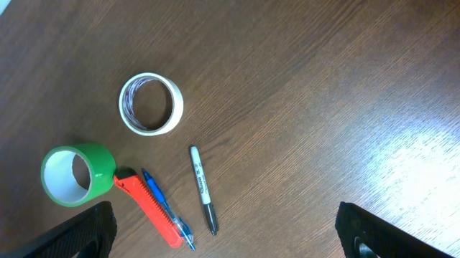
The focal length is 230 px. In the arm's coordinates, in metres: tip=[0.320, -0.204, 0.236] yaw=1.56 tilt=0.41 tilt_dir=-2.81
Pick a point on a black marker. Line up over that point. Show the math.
Black marker: at (210, 212)
Spot straight below the gripper: (253, 145)
Gap right in the image ~ -0.063 m
Gap up in the image ~ -0.101 m
Image right, in the arm's axes = (cos(yaw), sin(yaw)) = (cos(1.56), sin(1.56)) = (0.011, 1.000)
Image up, in the arm's axes = (-sin(yaw), cos(yaw)) = (-1.000, 0.011)
Move = gap right * image right + gap up * image up = -0.063 * (0.011, 1.000) + (-0.101) * (-1.000, 0.011) = (0.100, -0.064) m
Target = tip + move = (0.320, -0.204) + (0.100, -0.064) = (0.420, -0.268) m
Distance to move = sqrt(0.100**2 + (-0.064)**2) = 0.119 m
Lined up already (within 0.02 m)? 0.119 >= 0.02, so no
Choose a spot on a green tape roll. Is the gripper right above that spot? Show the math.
Green tape roll: at (66, 193)
Spot straight below the gripper: (253, 145)
Gap right in the image ~ -0.286 m
Gap up in the image ~ -0.078 m
Image right, in the arm's axes = (cos(yaw), sin(yaw)) = (cos(1.56), sin(1.56)) = (0.011, 1.000)
Image up, in the arm's axes = (-sin(yaw), cos(yaw)) = (-1.000, 0.011)
Move = gap right * image right + gap up * image up = -0.286 * (0.011, 1.000) + (-0.078) * (-1.000, 0.011) = (0.075, -0.287) m
Target = tip + move = (0.320, -0.204) + (0.075, -0.287) = (0.395, -0.491) m
Distance to move = sqrt(0.075**2 + (-0.287)**2) = 0.297 m
Lined up (within 0.02 m)? 0.297 >= 0.02, so no
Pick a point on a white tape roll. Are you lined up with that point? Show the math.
White tape roll: at (133, 84)
Spot straight below the gripper: (253, 145)
Gap right in the image ~ -0.177 m
Gap up in the image ~ 0.088 m
Image right, in the arm's axes = (cos(yaw), sin(yaw)) = (cos(1.56), sin(1.56)) = (0.011, 1.000)
Image up, in the arm's axes = (-sin(yaw), cos(yaw)) = (-1.000, 0.011)
Move = gap right * image right + gap up * image up = -0.177 * (0.011, 1.000) + 0.088 * (-1.000, 0.011) = (-0.090, -0.176) m
Target = tip + move = (0.320, -0.204) + (-0.090, -0.176) = (0.230, -0.380) m
Distance to move = sqrt((-0.090)**2 + (-0.176)**2) = 0.198 m
Lined up (within 0.02 m)? 0.198 >= 0.02, so no
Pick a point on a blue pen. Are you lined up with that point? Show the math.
Blue pen: at (185, 232)
Spot straight below the gripper: (253, 145)
Gap right in the image ~ -0.103 m
Gap up in the image ~ -0.138 m
Image right, in the arm's axes = (cos(yaw), sin(yaw)) = (cos(1.56), sin(1.56)) = (0.011, 1.000)
Image up, in the arm's axes = (-sin(yaw), cos(yaw)) = (-1.000, 0.011)
Move = gap right * image right + gap up * image up = -0.103 * (0.011, 1.000) + (-0.138) * (-1.000, 0.011) = (0.137, -0.105) m
Target = tip + move = (0.320, -0.204) + (0.137, -0.105) = (0.457, -0.309) m
Distance to move = sqrt(0.137**2 + (-0.105)**2) = 0.173 m
Lined up (within 0.02 m)? 0.173 >= 0.02, so no
